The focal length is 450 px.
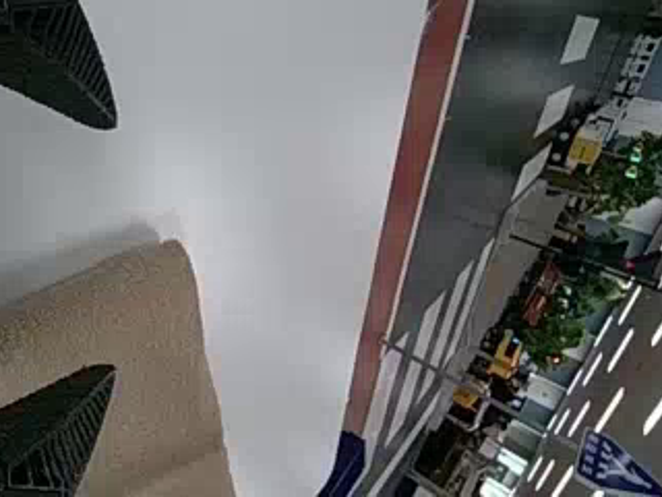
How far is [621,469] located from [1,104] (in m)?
3.672

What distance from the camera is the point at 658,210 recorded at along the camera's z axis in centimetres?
940.7

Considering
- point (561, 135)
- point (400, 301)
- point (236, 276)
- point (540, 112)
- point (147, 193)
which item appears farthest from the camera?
point (561, 135)

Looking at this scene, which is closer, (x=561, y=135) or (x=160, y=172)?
(x=160, y=172)

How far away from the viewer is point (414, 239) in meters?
3.428

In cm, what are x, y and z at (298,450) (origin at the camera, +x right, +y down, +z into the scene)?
(-5.2, 32.1, 70.9)

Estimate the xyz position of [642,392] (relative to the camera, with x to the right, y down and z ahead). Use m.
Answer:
(4.311, 2.002, 6.539)

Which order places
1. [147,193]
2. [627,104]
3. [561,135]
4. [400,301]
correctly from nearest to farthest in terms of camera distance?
1. [147,193]
2. [400,301]
3. [561,135]
4. [627,104]

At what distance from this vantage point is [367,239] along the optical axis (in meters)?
0.617

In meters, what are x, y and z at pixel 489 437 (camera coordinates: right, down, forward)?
(3.042, 3.670, 8.904)

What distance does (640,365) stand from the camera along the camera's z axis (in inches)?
280.16

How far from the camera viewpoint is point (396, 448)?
235.95 inches

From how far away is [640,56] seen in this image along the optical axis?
9639 mm

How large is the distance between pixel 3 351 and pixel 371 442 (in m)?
4.965

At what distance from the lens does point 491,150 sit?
4.317m

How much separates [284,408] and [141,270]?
0.380 m

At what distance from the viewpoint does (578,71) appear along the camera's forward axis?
21.507ft

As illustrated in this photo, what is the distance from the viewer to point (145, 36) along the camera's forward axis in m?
0.244

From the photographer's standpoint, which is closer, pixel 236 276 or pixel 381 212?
pixel 236 276

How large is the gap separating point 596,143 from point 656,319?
287.8cm

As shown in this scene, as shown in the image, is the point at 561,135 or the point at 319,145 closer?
the point at 319,145

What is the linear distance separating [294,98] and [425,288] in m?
3.913

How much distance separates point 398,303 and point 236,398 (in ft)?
10.691
